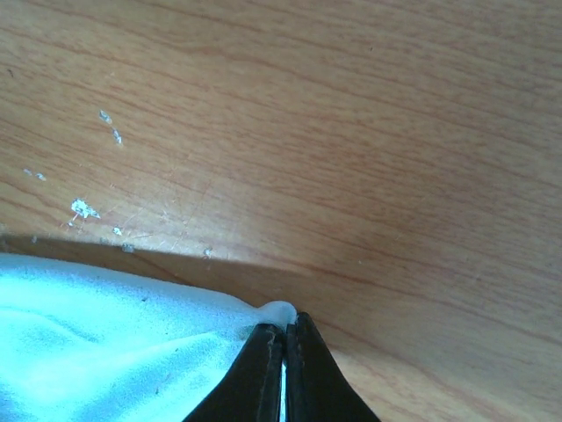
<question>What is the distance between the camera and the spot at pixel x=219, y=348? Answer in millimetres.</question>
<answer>94mm, roughly.</answer>
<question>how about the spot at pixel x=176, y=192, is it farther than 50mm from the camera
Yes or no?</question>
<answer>yes</answer>
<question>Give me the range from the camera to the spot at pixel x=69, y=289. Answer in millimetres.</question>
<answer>Around 97mm.</answer>
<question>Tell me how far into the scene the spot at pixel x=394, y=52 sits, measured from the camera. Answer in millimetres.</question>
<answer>Depth: 74mm.</answer>
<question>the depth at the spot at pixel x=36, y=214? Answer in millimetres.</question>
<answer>That's 101mm.</answer>
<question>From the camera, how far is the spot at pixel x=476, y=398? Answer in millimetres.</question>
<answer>Roughly 93mm from the viewpoint.</answer>
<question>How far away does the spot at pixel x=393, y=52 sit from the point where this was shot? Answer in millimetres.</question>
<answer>Close to 74mm.</answer>
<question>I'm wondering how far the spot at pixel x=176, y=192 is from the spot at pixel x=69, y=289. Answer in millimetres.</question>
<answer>That's roughly 43mm.</answer>
